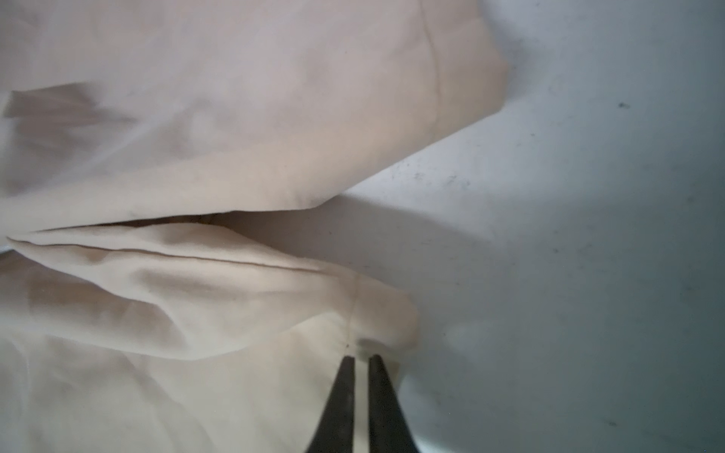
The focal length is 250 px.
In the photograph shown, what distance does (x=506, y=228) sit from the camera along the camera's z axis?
0.343 feet

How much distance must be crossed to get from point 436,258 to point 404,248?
14mm

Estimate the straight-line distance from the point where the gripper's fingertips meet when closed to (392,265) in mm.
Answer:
41

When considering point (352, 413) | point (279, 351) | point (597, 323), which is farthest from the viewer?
point (279, 351)

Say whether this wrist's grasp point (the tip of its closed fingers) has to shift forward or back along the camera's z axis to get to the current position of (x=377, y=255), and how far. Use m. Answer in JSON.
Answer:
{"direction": "forward", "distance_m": 0.021}

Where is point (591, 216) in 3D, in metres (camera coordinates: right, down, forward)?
(0.088, -0.002, 0.098)

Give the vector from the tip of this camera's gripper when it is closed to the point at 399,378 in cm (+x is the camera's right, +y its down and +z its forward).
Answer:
(1.7, 1.1, 1.3)

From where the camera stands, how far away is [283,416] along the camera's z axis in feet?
0.361

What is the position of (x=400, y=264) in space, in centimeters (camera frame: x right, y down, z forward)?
(1.7, 1.7, 11.3)

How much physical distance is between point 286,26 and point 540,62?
0.403ft

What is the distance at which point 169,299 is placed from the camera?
0.349 ft

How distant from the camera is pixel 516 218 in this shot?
104mm

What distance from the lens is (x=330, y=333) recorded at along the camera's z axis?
11.1cm

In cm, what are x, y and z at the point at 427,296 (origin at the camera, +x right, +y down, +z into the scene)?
(2.8, 3.0, 10.9)

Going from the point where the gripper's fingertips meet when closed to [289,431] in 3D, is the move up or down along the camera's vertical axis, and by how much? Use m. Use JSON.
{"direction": "down", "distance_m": 0.033}

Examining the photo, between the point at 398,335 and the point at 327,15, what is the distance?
14.5 cm

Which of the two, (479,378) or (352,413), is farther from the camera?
(479,378)

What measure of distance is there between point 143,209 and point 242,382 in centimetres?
8.4

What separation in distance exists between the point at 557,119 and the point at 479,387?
0.350 ft

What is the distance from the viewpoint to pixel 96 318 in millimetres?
121

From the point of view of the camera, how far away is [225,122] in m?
0.124

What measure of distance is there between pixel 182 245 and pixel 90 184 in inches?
2.11

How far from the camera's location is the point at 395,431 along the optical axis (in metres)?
0.063

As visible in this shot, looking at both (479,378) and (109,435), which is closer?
(479,378)

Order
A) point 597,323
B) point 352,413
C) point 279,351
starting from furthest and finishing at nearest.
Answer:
1. point 279,351
2. point 597,323
3. point 352,413

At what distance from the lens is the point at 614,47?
10.4cm
